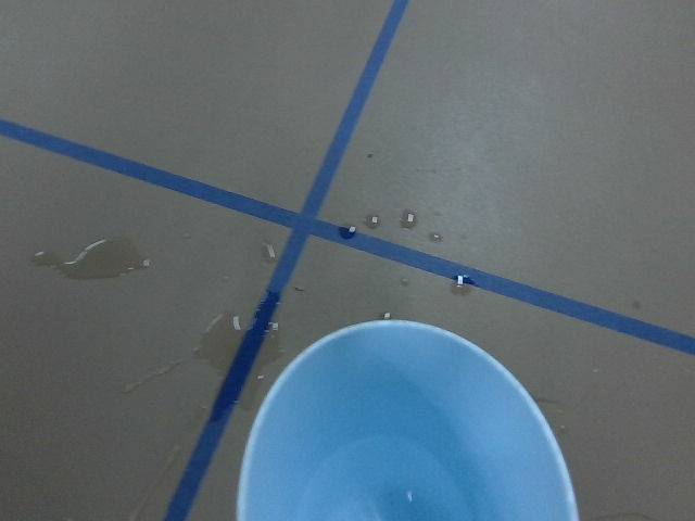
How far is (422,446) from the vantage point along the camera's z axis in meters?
0.188

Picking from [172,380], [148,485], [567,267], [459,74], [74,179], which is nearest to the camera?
[148,485]

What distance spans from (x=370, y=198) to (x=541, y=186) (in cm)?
10.0

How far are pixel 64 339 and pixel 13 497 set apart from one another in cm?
7.3

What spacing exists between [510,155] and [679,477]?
0.186 metres

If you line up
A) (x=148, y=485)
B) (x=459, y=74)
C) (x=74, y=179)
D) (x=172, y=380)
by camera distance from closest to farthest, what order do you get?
1. (x=148, y=485)
2. (x=172, y=380)
3. (x=74, y=179)
4. (x=459, y=74)

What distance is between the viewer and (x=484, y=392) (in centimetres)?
16.3

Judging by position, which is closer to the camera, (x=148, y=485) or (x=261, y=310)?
(x=148, y=485)

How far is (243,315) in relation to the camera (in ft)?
0.850

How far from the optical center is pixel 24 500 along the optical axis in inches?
8.71

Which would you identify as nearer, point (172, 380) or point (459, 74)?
point (172, 380)

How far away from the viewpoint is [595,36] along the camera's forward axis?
13.65 inches

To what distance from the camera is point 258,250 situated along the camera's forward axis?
27.5cm

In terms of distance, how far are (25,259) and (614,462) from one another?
0.315 metres

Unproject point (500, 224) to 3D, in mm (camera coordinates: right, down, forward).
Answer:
(86, -19, 282)

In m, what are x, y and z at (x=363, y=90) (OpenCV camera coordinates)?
(0.010, -0.109, 0.325)

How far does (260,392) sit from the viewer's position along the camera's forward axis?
0.794 ft

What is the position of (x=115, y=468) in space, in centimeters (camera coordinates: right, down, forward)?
(-10.6, 9.5, 22.7)

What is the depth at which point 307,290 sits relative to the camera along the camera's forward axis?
0.265m

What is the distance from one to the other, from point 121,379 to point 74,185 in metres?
0.124

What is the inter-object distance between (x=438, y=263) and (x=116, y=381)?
0.571 feet

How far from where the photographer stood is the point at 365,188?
293mm

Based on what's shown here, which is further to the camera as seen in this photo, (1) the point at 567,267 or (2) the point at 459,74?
(2) the point at 459,74
